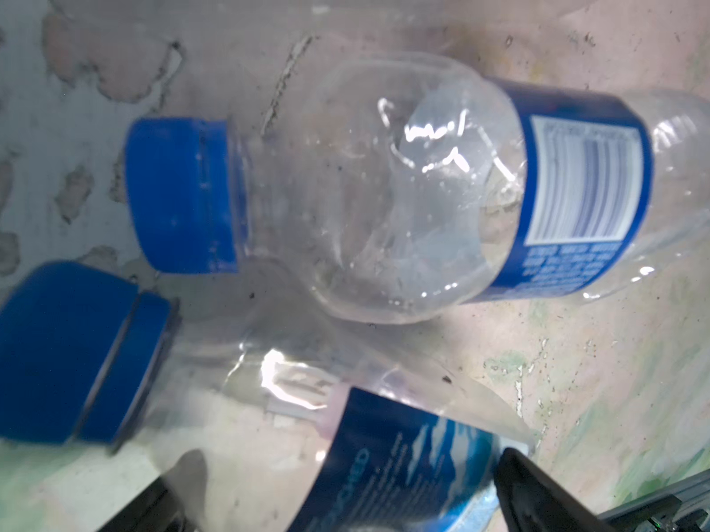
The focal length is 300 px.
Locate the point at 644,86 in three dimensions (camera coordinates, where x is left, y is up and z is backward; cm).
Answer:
(-13.5, 7.8, -15.0)

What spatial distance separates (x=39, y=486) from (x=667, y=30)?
0.297 meters

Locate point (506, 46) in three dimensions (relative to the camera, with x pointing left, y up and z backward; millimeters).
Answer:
(-55, 74, -116)

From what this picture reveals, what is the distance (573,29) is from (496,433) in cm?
14.4

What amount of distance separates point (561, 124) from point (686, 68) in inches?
6.41

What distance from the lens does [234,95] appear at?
0.282ft

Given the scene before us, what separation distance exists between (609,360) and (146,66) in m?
0.294

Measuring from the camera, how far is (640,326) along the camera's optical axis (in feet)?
0.716

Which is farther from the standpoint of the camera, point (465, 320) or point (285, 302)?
point (465, 320)

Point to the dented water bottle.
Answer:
[430, 184]

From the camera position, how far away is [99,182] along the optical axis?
78 millimetres

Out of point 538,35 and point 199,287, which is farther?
point 538,35

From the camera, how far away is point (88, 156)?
0.076 m

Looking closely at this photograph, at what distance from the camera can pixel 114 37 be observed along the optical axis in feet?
0.242

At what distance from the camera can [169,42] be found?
0.256ft

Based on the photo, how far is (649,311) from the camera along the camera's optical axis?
8.57 inches

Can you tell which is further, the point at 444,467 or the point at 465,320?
the point at 465,320

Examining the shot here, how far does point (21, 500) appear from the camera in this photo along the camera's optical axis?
0.087 meters
